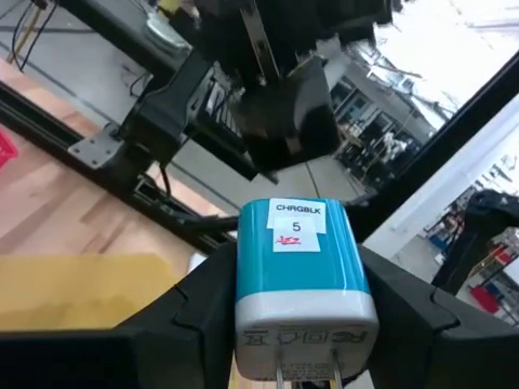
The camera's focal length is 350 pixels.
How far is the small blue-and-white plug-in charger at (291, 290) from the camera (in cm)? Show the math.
Physical span ≈ 2.9 cm
Edge pixels: (237, 290), (369, 290)
Span in the image = 369 − 237 = 132 px
Depth = focal length × physical span ÷ span in the image = 350 × 2.9 ÷ 132 = 7.7 cm
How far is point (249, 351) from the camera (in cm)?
7.7
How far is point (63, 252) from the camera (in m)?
0.41
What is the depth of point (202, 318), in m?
0.06
